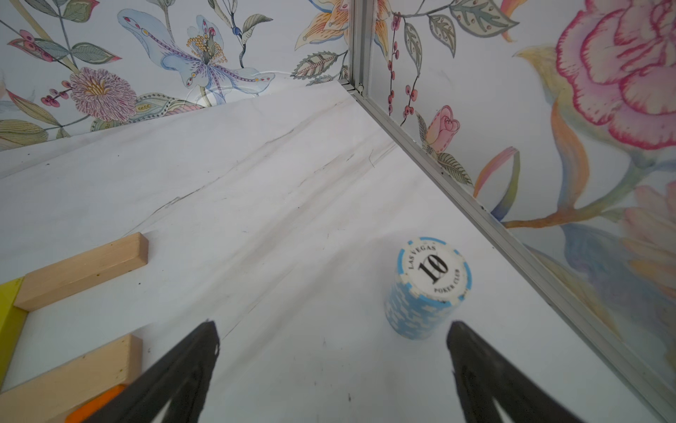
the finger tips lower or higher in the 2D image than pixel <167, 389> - higher
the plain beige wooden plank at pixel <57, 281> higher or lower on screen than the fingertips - higher
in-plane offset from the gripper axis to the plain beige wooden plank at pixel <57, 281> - 23.3 centimetres left, 5.7 centimetres down
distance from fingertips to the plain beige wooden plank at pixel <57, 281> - 25.5 centimetres
